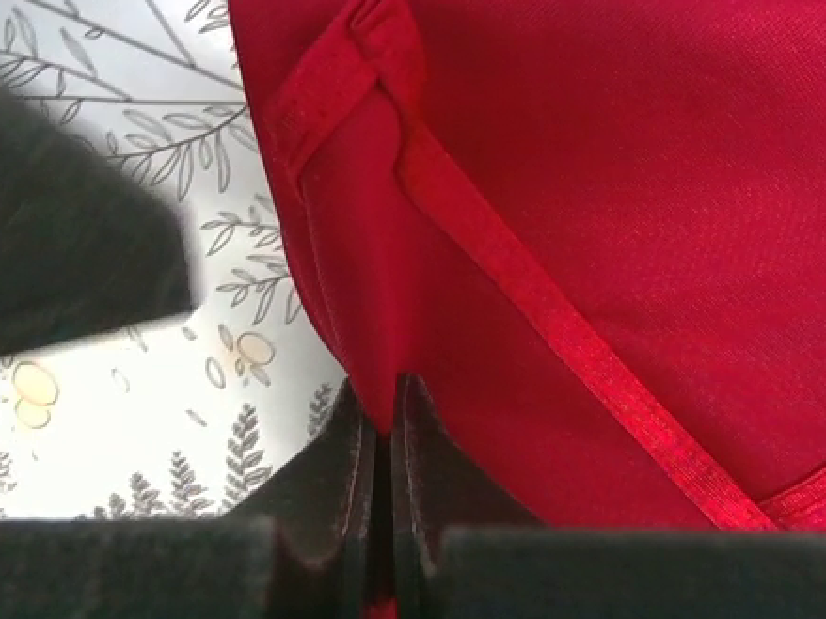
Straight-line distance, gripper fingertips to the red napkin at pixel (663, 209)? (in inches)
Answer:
~2.5in
